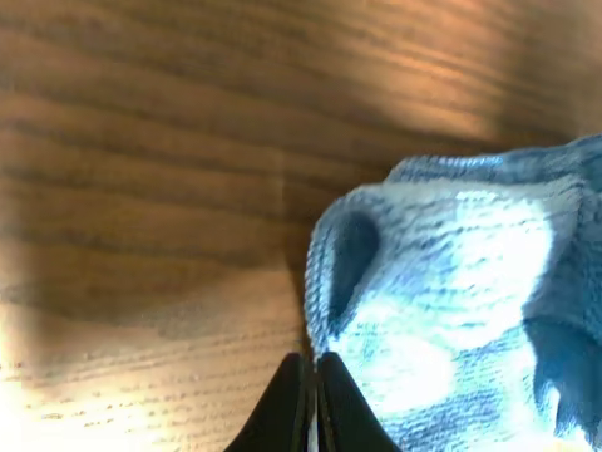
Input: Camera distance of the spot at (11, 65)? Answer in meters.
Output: approximately 0.090 m
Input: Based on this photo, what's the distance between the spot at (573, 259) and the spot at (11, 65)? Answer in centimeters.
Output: approximately 16.9 cm
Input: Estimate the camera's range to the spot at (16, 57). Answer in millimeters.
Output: approximately 90 mm
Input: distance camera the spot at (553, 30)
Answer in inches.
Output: approximately 6.7 in
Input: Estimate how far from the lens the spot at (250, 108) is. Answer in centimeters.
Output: approximately 11.5 cm
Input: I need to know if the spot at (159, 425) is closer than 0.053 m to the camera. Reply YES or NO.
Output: NO
